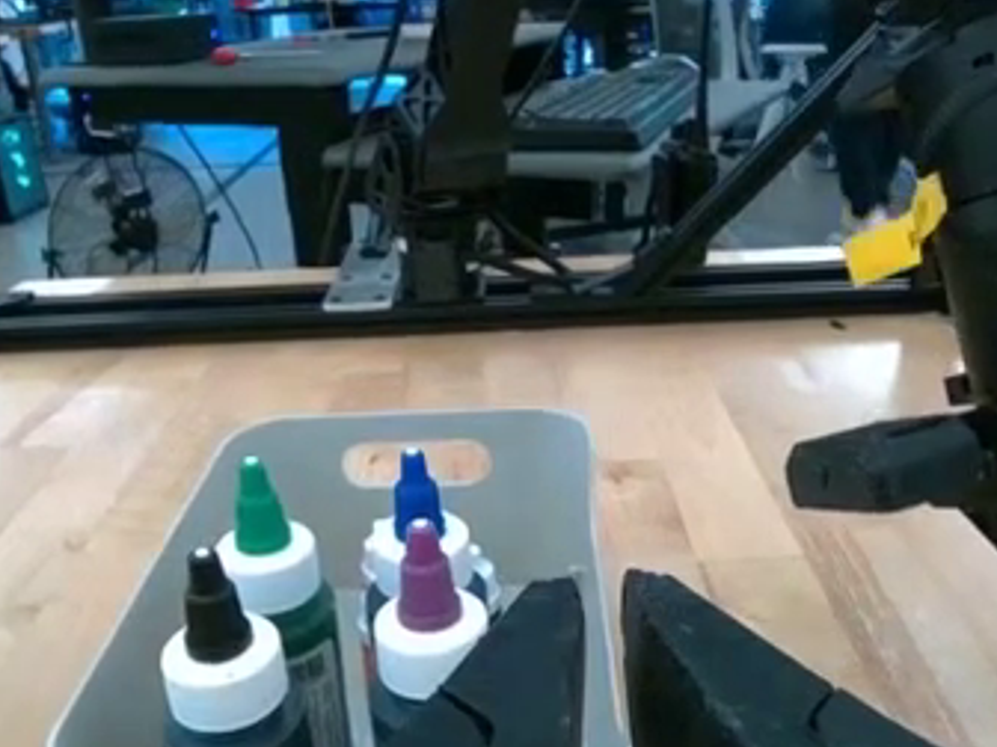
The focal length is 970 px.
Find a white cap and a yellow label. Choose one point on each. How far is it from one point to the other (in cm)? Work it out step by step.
White cap: at (221, 692), depth ≈ 21.9 cm
Yellow label: at (888, 247), depth ≈ 30.7 cm
Gap across the image ≈ 22.2 cm
Depth gap = 30.7 − 21.9 = 8.8 cm
Total distance = √(gap across the image² + depth gap²) = √(22.2² + 8.8²) = 23.9 cm
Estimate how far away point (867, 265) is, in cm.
31.4
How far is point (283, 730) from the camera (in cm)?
22.9
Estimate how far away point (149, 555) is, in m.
0.449
